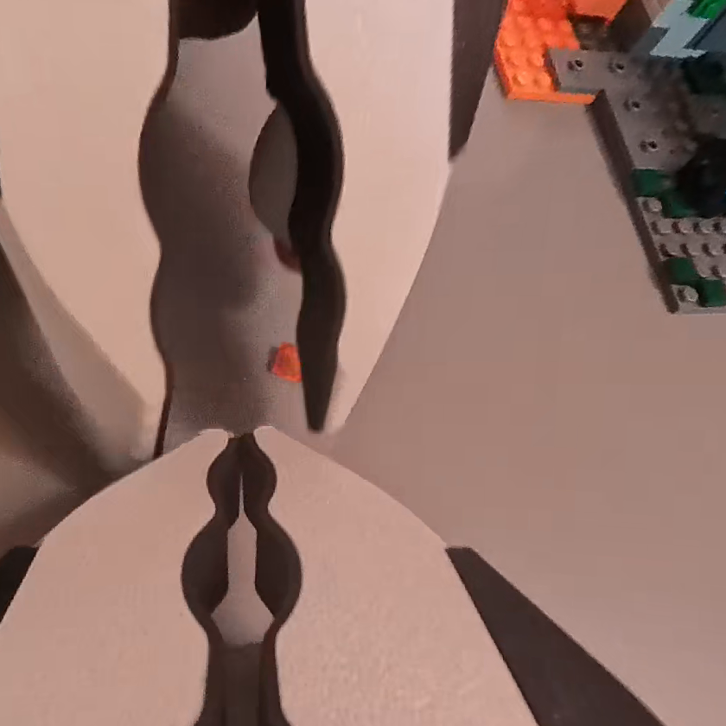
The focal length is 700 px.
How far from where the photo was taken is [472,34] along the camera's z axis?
0.424ft

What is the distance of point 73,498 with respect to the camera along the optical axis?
0.464 feet

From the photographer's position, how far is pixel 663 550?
0.628ft

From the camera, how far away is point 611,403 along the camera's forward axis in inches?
8.23

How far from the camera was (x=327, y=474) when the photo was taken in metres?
0.110

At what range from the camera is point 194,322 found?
17.4 cm

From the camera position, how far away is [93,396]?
120mm
